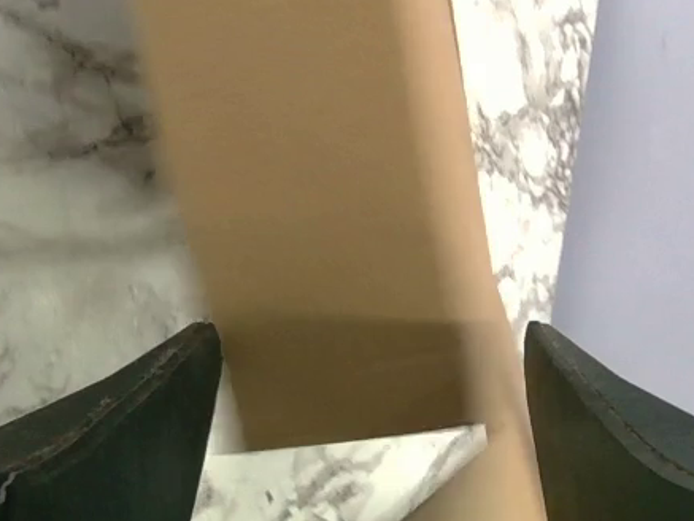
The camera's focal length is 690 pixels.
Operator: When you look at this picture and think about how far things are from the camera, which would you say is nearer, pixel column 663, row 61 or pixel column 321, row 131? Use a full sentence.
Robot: Checking pixel column 663, row 61 against pixel column 321, row 131, the one with less depth is pixel column 321, row 131.
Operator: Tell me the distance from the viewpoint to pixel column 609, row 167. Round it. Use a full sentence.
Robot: Seen from the camera, pixel column 609, row 167 lies at a depth of 82 centimetres.
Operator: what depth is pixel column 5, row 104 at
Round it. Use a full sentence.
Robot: Relative to the camera, pixel column 5, row 104 sits at a depth of 26 centimetres.
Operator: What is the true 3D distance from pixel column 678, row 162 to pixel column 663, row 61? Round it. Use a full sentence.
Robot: A string stretched from pixel column 678, row 162 to pixel column 663, row 61 would measure 12 centimetres.
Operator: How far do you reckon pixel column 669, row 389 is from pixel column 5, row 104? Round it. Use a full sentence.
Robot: Measured in 3D, the distance from pixel column 669, row 389 to pixel column 5, row 104 is 77 centimetres.
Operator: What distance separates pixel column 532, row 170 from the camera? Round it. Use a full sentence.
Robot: The z-distance from the camera to pixel column 532, row 170 is 71 centimetres.
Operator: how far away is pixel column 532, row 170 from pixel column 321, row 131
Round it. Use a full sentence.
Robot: Going straight from pixel column 321, row 131 to pixel column 532, row 170 covers 60 centimetres.
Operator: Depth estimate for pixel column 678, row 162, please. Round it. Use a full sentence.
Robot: The depth of pixel column 678, row 162 is 77 centimetres.
